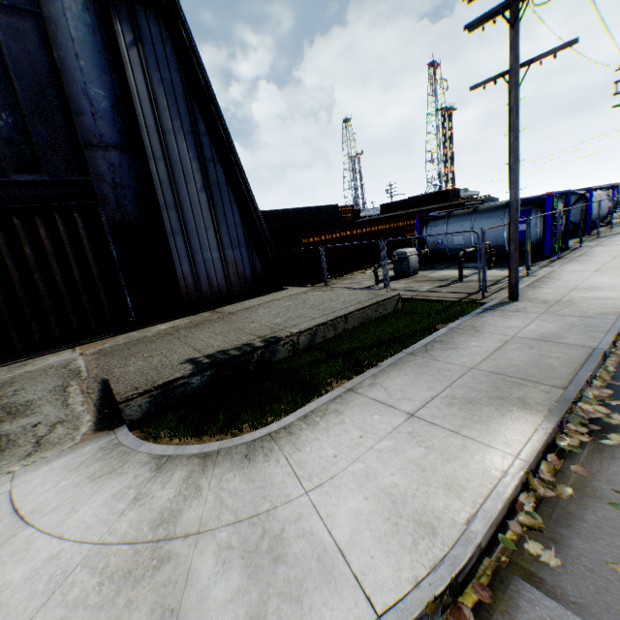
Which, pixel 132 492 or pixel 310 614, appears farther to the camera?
pixel 132 492

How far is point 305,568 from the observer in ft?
8.86

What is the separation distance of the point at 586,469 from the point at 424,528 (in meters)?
2.11

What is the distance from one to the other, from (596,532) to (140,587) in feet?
13.5

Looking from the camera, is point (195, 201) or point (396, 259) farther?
point (396, 259)

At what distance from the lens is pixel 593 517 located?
293 centimetres

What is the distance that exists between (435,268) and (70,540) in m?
17.1

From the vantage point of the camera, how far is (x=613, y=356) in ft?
18.3

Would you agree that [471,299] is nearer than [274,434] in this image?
No

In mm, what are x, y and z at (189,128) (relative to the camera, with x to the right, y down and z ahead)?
(-4541, -6839, 11672)

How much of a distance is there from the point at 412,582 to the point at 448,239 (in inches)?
722

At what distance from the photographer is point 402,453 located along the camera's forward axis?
385cm

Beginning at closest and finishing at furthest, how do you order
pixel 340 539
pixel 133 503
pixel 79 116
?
pixel 340 539
pixel 133 503
pixel 79 116

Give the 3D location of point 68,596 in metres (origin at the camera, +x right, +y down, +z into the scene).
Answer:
(-2.17, 2.57, 2.78)

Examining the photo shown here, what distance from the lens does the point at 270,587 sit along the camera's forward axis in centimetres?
259

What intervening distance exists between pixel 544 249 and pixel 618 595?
1585cm

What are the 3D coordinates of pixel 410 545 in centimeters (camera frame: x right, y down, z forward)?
(89, 209, 275)

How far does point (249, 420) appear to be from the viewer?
539cm

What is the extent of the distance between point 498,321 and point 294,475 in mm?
6537

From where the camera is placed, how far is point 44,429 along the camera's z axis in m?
5.52

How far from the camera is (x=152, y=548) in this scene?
10.2 ft

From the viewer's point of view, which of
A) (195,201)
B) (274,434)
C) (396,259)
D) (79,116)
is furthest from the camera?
(396,259)

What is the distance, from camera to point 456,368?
573cm
